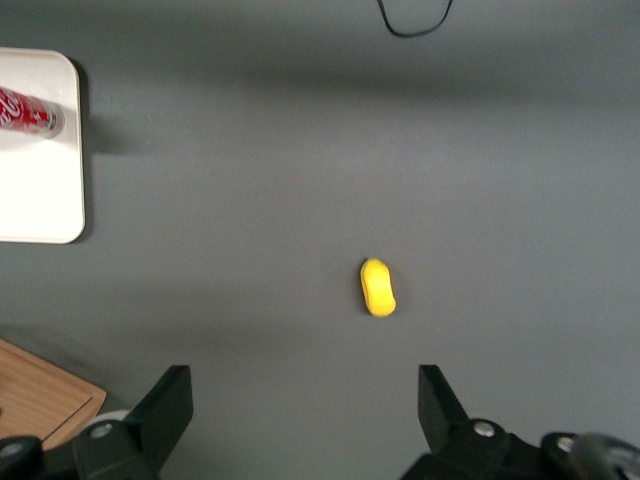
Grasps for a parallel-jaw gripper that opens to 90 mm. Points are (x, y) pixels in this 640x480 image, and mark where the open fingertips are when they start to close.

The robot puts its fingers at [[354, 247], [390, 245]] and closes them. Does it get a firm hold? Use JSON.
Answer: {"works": false, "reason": "misses"}

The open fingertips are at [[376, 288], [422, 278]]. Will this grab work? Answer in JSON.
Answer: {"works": false, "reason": "finger_hits_object"}

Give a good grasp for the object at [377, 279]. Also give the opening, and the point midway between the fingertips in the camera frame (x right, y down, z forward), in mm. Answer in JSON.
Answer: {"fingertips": [[356, 291], [395, 281]], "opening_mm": 59, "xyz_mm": [76, 69, 572]}

